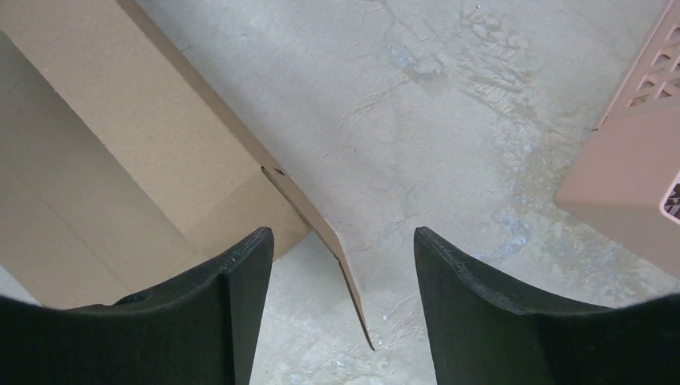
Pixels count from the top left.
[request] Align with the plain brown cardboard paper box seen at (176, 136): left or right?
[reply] left
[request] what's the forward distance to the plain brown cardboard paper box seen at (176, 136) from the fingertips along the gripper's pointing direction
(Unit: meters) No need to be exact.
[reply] roughly 0.04 m
